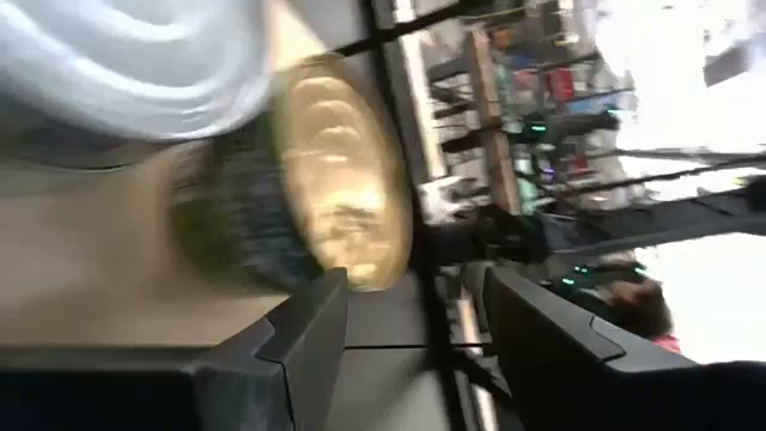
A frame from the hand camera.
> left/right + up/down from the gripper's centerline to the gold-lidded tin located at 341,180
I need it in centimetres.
2.5 cm left / 2.4 cm up
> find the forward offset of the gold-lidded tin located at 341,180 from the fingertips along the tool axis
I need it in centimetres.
approx. 2.9 cm
